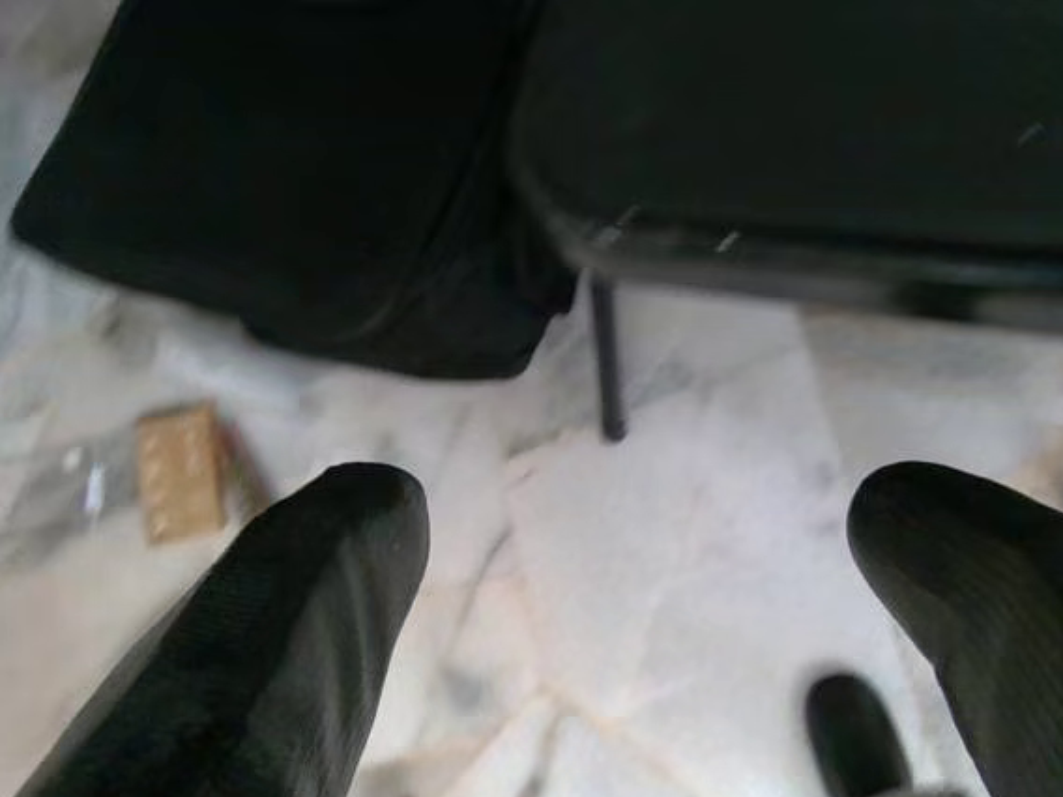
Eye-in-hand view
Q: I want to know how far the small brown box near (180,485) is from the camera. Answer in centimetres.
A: 80.4 centimetres or so.
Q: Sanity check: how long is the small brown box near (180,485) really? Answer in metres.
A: Estimated 0.137 metres.
